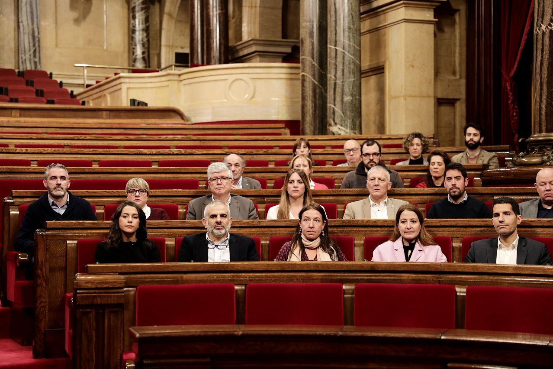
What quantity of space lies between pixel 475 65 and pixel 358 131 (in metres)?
1.72

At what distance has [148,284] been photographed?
8.07 feet

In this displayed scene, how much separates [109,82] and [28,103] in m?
1.31

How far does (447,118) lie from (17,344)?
7.06 metres

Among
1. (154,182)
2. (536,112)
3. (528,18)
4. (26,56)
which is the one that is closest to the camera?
(154,182)

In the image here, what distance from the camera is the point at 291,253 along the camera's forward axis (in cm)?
314

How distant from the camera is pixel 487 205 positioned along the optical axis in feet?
13.4

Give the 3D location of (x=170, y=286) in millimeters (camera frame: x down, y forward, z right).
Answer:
(331, 2373, -347)

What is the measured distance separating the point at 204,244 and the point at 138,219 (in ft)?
0.99

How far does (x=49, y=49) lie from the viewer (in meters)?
14.8

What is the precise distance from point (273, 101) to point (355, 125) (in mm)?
1816

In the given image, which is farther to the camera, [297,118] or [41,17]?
[41,17]

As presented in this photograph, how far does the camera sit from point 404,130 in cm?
883

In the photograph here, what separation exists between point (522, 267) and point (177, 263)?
1.15 m

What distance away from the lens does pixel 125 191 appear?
388 centimetres

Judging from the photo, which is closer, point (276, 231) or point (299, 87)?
point (276, 231)

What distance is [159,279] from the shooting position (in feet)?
8.10

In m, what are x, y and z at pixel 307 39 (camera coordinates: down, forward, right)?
(-1.82, 9.10, 0.39)

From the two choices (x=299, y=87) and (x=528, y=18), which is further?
(x=299, y=87)

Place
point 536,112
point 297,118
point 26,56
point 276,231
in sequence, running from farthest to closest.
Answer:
point 26,56 → point 297,118 → point 536,112 → point 276,231

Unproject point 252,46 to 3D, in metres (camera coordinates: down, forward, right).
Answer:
(-2.28, 12.01, -0.39)

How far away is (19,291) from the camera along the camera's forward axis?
130 inches

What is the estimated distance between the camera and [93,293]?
2.36m
